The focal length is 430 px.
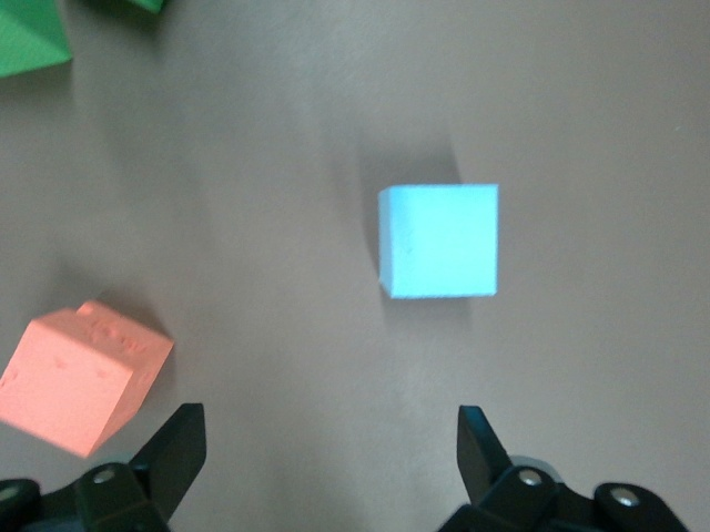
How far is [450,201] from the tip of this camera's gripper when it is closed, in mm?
138

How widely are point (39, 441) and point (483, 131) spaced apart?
37.8 cm

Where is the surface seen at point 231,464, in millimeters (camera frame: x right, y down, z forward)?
(-92, 141, 311)

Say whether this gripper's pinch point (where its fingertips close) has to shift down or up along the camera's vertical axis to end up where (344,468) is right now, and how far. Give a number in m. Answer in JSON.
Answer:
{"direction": "down", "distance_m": 0.084}

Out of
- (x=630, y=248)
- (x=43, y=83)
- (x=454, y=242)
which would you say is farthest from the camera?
(x=630, y=248)

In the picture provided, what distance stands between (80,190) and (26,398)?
0.132 m

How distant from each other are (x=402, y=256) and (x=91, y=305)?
0.680 feet

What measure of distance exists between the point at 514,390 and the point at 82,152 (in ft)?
1.116

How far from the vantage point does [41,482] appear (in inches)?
12.01

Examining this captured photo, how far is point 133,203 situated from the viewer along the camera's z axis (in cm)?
28.4

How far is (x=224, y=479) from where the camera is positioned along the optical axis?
1.023ft

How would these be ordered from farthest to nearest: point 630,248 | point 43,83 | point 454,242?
point 630,248 > point 43,83 > point 454,242

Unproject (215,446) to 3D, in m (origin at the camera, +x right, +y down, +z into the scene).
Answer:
(-0.103, 0.127, 0.308)

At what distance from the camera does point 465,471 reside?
14.0 centimetres

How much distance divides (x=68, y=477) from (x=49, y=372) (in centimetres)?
12.2

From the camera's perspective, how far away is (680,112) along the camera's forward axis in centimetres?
29.6

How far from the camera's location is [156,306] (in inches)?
11.55

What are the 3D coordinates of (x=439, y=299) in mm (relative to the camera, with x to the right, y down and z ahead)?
(57, 20, 304)

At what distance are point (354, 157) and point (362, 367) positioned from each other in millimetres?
146

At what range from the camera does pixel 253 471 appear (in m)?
0.312

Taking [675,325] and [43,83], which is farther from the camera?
[675,325]

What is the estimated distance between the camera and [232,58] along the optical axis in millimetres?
276

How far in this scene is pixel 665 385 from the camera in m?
0.322

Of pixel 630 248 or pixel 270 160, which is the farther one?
pixel 630 248

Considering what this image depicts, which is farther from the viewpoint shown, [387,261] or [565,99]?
[565,99]

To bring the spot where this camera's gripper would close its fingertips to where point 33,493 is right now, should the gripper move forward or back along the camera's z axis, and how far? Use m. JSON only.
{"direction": "back", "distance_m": 0.067}

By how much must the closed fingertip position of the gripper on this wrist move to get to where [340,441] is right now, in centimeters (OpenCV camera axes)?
(-0.3, 6.3, 14.9)
